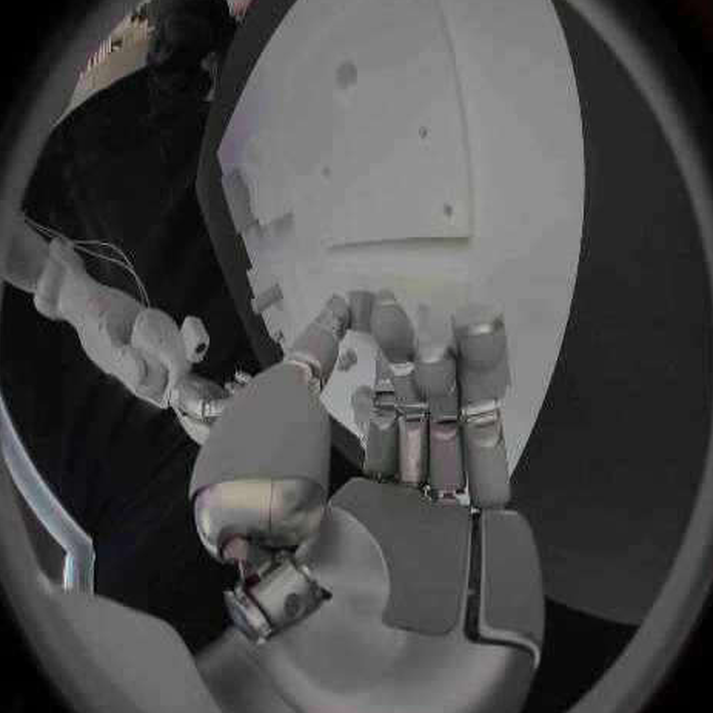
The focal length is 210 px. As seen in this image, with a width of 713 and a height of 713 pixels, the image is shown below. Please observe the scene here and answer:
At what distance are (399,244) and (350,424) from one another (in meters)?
0.230

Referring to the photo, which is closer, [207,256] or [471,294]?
[471,294]

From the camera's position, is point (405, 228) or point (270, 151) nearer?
point (405, 228)

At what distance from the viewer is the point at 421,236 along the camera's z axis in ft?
0.315

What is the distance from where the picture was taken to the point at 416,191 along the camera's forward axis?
0.286ft

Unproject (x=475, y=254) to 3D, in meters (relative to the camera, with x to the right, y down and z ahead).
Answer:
(0.059, -0.041, 0.089)

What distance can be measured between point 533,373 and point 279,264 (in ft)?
0.831

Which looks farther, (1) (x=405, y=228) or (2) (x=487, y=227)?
(1) (x=405, y=228)

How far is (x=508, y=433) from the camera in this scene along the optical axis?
11.5 centimetres

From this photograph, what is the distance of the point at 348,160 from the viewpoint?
4.05 inches

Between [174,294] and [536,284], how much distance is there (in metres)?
1.214

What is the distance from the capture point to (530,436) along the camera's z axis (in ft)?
0.354

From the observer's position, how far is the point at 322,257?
17.1 centimetres

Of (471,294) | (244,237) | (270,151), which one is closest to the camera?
(471,294)

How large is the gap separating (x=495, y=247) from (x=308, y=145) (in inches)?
5.18

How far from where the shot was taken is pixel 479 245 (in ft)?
0.279

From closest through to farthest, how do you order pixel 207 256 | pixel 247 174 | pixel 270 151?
pixel 270 151
pixel 247 174
pixel 207 256

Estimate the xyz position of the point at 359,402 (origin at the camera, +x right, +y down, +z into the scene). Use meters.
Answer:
(0.003, 0.039, 0.217)

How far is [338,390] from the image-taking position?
27.6 centimetres

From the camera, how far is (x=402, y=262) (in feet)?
0.398

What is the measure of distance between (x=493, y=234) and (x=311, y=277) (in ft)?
0.523

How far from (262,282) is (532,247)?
0.976 feet

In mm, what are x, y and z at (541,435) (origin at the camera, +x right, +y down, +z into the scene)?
(120, 40, 99)
